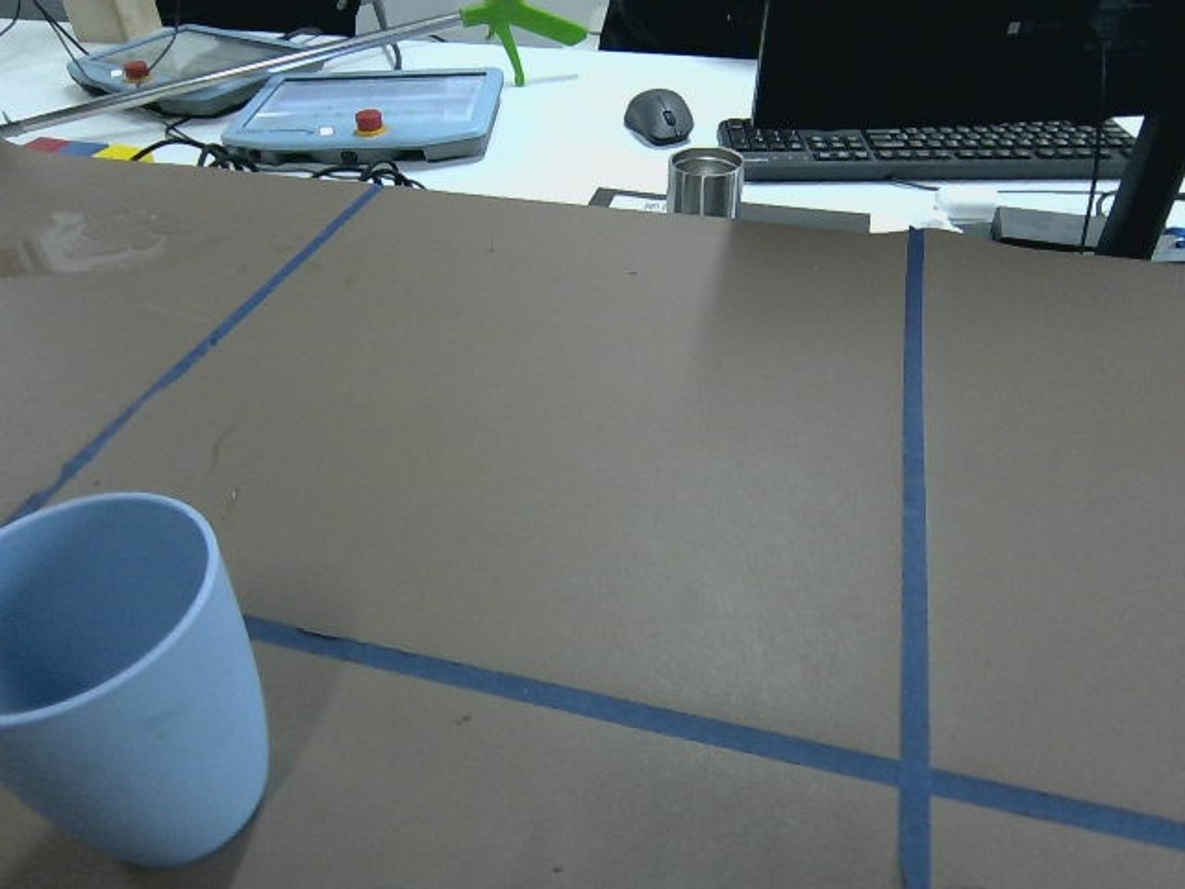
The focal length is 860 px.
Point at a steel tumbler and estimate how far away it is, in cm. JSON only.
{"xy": [706, 182], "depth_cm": 63.3}
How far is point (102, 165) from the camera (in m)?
0.709
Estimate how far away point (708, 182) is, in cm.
63.3
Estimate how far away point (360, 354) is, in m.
0.496
